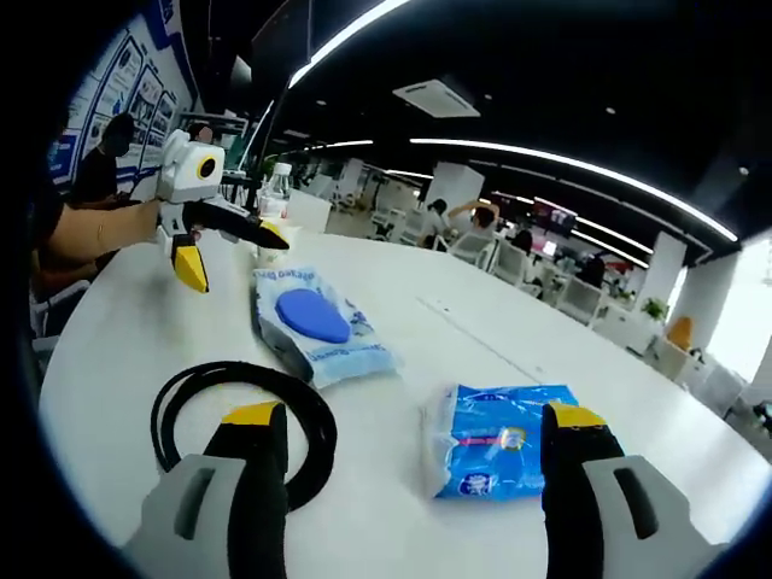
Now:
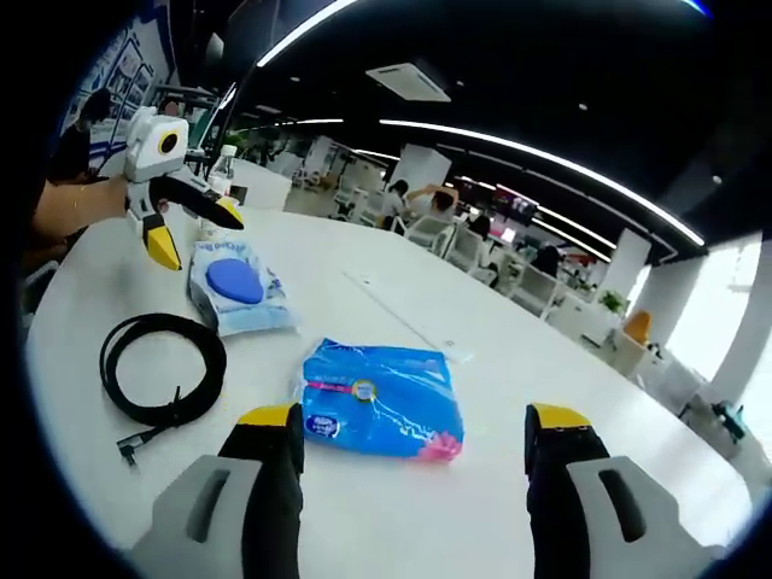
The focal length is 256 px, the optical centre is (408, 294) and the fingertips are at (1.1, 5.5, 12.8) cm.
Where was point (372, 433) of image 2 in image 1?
[520, 482]
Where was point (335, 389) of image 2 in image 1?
[485, 442]
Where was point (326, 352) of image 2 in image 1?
[473, 404]
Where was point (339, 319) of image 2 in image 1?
[435, 354]
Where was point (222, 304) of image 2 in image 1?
[310, 347]
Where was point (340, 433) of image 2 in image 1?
[493, 489]
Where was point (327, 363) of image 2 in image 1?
[475, 416]
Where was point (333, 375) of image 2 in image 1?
[481, 427]
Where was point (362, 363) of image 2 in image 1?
[513, 411]
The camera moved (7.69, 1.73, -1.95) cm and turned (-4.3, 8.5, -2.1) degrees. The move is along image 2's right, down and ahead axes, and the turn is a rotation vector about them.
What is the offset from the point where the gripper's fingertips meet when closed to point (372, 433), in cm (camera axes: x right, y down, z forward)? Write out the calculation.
Match in image 1: (520, 482)
Lens distortion: too large to triangulate
Depth by eye ≈ 16.3 cm
Right of the camera ≈ -2.6 cm
Down from the camera ≈ 10.0 cm
From the fingertips = (right, down, depth) - fingertips = (-2.6, 10.0, 16.3) - (1.1, 5.5, 12.8) = (-3.7, 4.5, 3.5) cm
Between the fingers? no
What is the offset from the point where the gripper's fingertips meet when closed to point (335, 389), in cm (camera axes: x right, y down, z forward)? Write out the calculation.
Match in image 1: (485, 442)
Lens distortion: too large to triangulate
Depth by eye ≈ 17.1 cm
Right of the camera ≈ -5.3 cm
Down from the camera ≈ 6.9 cm
From the fingertips = (right, down, depth) - fingertips = (-5.3, 6.9, 17.1) - (1.1, 5.5, 12.8) = (-6.4, 1.4, 4.3) cm
Between the fingers? no
